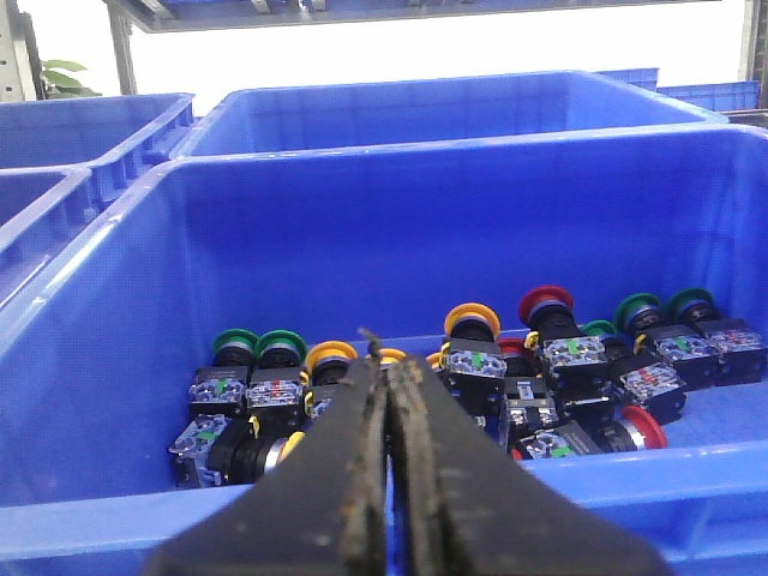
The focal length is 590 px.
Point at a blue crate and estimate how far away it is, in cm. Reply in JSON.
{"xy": [454, 108], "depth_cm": 73.2}
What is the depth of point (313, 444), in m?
0.086
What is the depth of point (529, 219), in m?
0.440
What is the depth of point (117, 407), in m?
0.285
